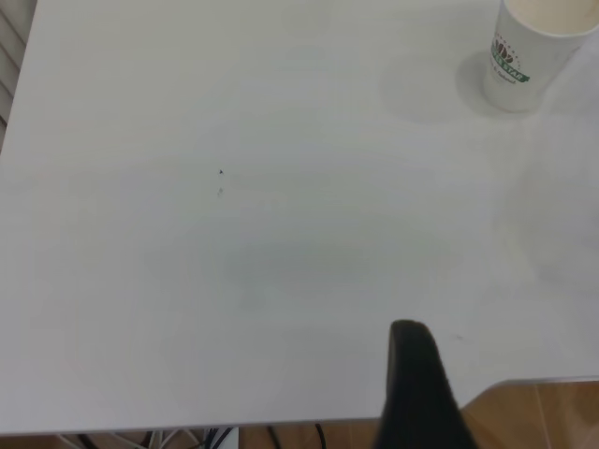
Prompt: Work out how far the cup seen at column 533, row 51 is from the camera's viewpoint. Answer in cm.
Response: The cup seen at column 533, row 51 sits about 47.3 centimetres away.

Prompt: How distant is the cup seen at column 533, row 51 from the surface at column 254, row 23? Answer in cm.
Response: ~30.1 centimetres

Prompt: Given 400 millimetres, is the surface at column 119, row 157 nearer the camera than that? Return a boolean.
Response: False

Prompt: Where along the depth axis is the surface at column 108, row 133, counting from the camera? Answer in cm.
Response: The camera is 57.6 centimetres from the surface at column 108, row 133.

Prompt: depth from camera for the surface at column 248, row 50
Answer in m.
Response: Roughly 0.616 metres from the viewpoint.

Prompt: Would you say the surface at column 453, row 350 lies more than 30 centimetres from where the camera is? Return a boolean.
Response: True

